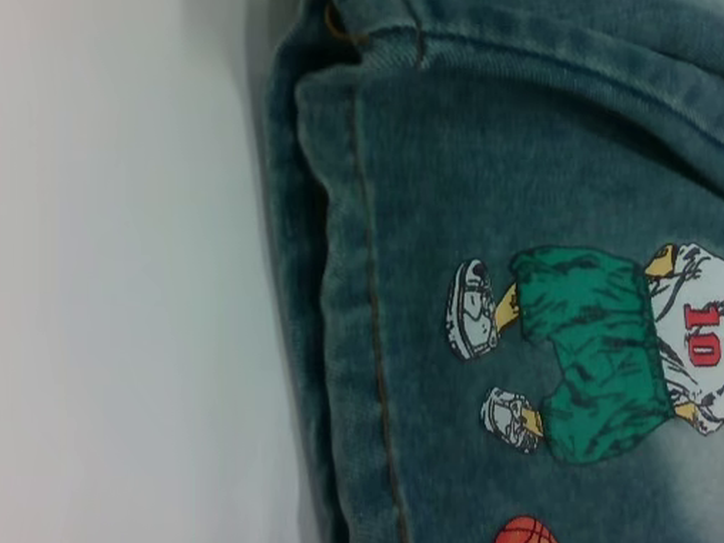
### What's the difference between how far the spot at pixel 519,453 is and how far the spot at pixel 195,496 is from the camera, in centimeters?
The spot at pixel 519,453 is 4.6 centimeters farther back.

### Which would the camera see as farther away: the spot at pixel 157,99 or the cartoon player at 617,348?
Farther: the cartoon player at 617,348

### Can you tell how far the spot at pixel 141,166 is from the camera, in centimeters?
16.7 centimeters from the camera.

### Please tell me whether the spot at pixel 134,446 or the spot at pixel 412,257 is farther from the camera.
The spot at pixel 412,257 sits farther back.

